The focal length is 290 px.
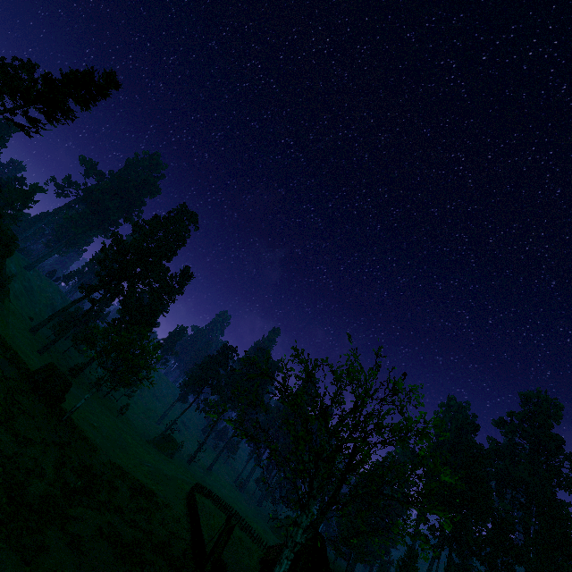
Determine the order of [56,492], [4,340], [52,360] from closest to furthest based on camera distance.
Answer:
1. [56,492]
2. [4,340]
3. [52,360]

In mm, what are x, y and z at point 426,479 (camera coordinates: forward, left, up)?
(77438, -38114, -52391)

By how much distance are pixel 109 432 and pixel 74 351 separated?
4611 centimetres

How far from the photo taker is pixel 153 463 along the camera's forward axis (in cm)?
4397

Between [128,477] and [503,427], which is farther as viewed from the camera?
[503,427]

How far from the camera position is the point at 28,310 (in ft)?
231

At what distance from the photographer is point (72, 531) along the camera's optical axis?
1451cm

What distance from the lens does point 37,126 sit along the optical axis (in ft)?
95.0

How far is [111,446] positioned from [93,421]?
4.73 metres

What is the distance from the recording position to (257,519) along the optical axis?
67.7 m

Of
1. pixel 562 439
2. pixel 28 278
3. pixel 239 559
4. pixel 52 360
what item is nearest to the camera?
pixel 239 559

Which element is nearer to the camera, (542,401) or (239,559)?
(239,559)

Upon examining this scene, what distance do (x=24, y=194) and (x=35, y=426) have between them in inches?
3136

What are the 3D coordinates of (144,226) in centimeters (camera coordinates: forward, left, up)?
(6425, 3182, 1335)

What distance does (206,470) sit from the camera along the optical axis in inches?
3100

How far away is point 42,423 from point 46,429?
0.59 m

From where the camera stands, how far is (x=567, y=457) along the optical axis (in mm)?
67938

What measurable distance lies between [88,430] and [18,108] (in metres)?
35.1

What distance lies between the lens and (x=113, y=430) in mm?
45438

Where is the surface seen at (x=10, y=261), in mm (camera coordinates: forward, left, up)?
(72938, 70316, 6268)

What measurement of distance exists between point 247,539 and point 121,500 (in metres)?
32.2

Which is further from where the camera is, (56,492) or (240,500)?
(240,500)

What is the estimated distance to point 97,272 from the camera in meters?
55.9
